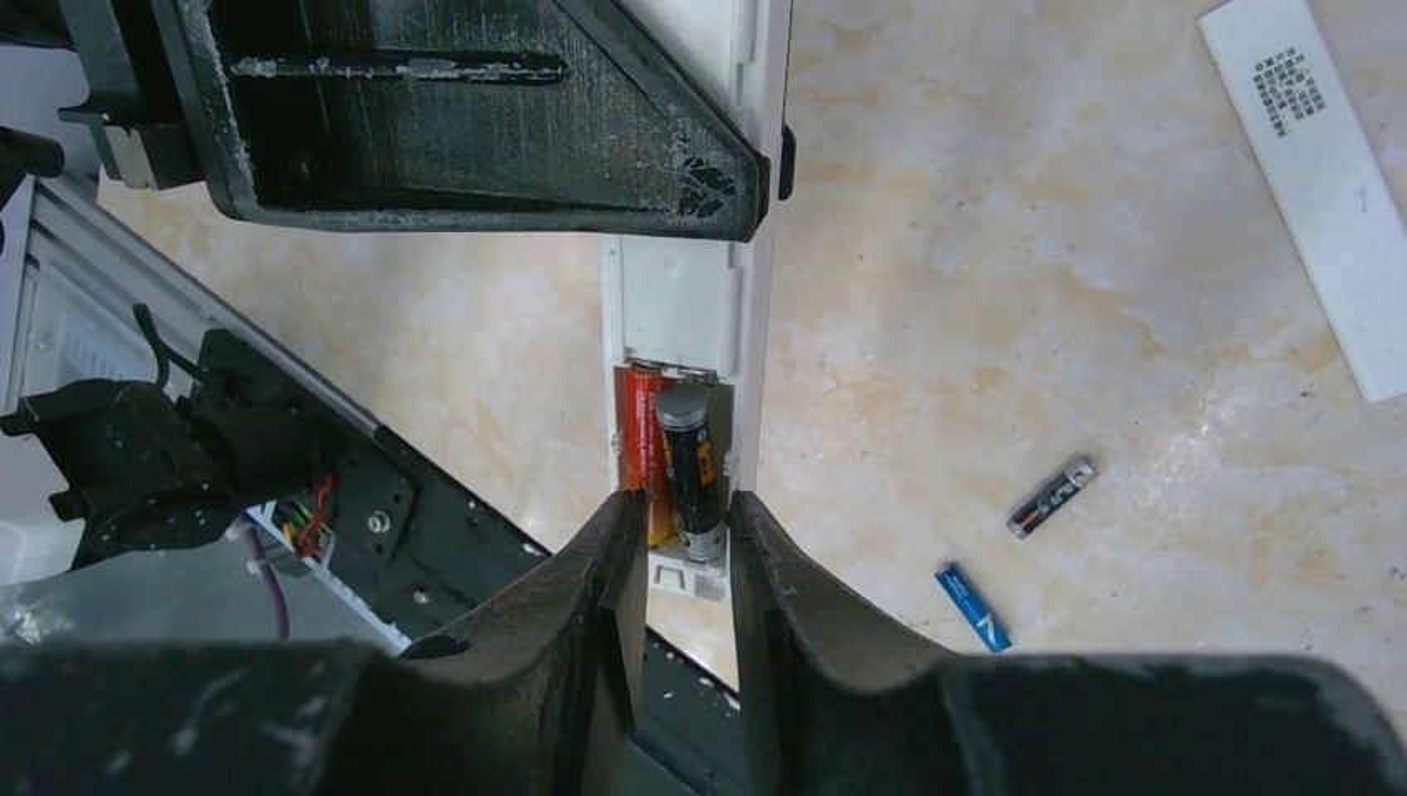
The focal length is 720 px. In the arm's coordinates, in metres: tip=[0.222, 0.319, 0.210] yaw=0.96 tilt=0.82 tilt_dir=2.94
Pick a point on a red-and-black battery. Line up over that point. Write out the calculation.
Red-and-black battery: pixel (639, 440)
Where the gripper would land: (684, 501)
Error right in the image ≈ -0.007 m
Error up in the image ≈ 0.013 m
Image right, in the arm's axes = (cos(yaw), sin(yaw)) = (cos(0.96), sin(0.96)) = (0.574, 0.819)
Image up, in the arm's axes = (-sin(yaw), cos(yaw)) = (-0.819, 0.574)
Move = error right × image right + error up × image up = -0.007 × (0.574, 0.819) + 0.013 × (-0.819, 0.574) = (-0.015, 0.002) m
Target = tip + move = (0.222, 0.319) + (-0.015, 0.002) = (0.207, 0.321) m
Length of the move = √((-0.015)² + 0.002²) = 0.015 m
Lined up already (within 0.02 m)? 0.015 < 0.02, so yes
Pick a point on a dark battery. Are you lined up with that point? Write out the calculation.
Dark battery: pixel (692, 465)
Where the gripper would land: (684, 501)
Error right in the image ≈ 0.005 m
Error up in the image ≈ 0.009 m
Image right, in the arm's axes = (cos(yaw), sin(yaw)) = (cos(0.96), sin(0.96)) = (0.574, 0.819)
Image up, in the arm's axes = (-sin(yaw), cos(yaw)) = (-0.819, 0.574)
Move = error right × image right + error up × image up = 0.005 × (0.574, 0.819) + 0.009 × (-0.819, 0.574) = (-0.005, 0.009) m
Target = tip + move = (0.222, 0.319) + (-0.005, 0.009) = (0.217, 0.328) m
Length of the move = √((-0.005)² + 0.009²) = 0.010 m
Lined up (within 0.02 m)? 0.010 < 0.02, so yes
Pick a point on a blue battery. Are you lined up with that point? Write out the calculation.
Blue battery: pixel (973, 604)
Where the gripper would land: (684, 501)
Error right in the image ≈ 0.056 m
Error up in the image ≈ -0.090 m
Image right, in the arm's axes = (cos(yaw), sin(yaw)) = (cos(0.96), sin(0.96)) = (0.574, 0.819)
Image up, in the arm's axes = (-sin(yaw), cos(yaw)) = (-0.819, 0.574)
Move = error right × image right + error up × image up = 0.056 × (0.574, 0.819) + (-0.090) × (-0.819, 0.574) = (0.106, -0.006) m
Target = tip + move = (0.222, 0.319) + (0.106, -0.006) = (0.328, 0.313) m
Length of the move = √(0.106² + (-0.006)²) = 0.106 m
Lined up (within 0.02 m)? 0.106 ≥ 0.02, so no
